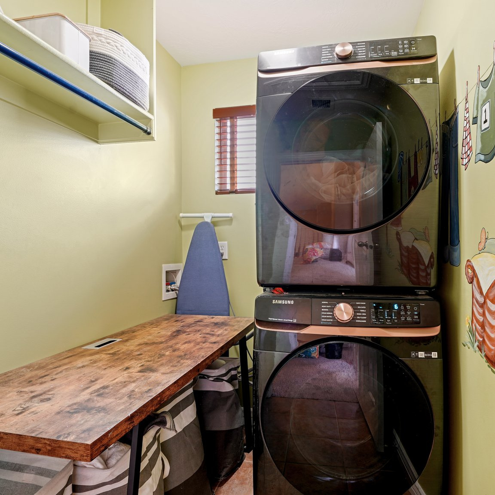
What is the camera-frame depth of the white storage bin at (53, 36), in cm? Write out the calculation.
Opposite edges: (15, 18), (89, 69)
Physical size across the line of sight ≈ 27.5 cm
Apparent size = √((89 − 15)² + (69 − 18)²) = 90 px
Focal length ≈ 310 px
Distance = focal length × physical size / apparent size = 310 × 27.5 / 90 = 94.7 cm
